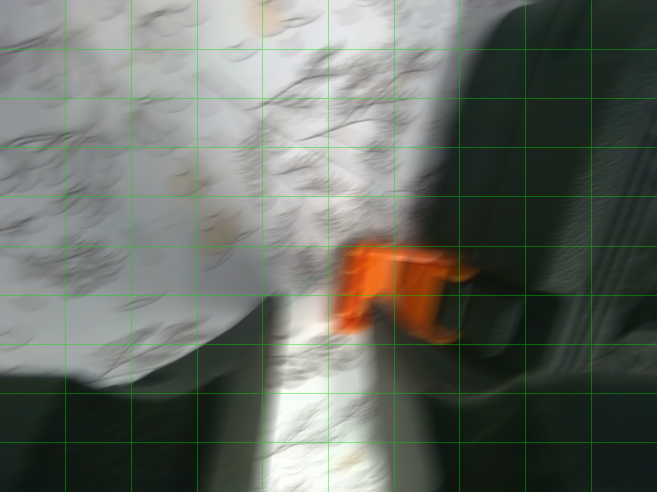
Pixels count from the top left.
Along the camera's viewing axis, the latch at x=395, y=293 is 6.9 inches out.
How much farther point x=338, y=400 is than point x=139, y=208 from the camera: 2.9 inches.
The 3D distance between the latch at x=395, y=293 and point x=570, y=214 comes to 2.9 inches.
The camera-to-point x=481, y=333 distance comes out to 6.1 inches.
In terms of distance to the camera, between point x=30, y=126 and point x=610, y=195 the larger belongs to point x=610, y=195.
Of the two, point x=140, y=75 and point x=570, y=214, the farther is point x=570, y=214.
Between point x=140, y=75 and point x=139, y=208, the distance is 1.4 inches.
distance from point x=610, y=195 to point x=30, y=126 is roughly 6.6 inches
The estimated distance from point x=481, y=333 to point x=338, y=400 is 3.0 inches.
